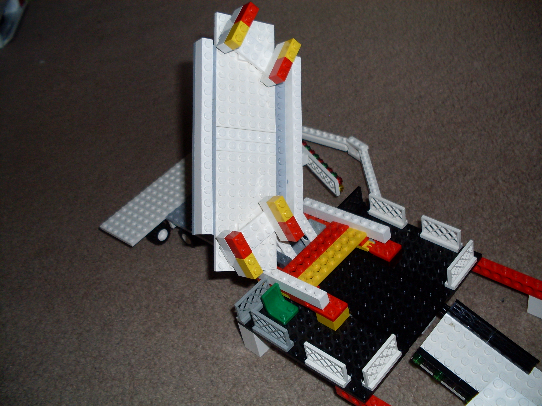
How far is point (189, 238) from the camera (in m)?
0.540
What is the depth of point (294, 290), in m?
0.416
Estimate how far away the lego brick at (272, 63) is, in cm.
42.3
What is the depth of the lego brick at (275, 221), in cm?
40.8
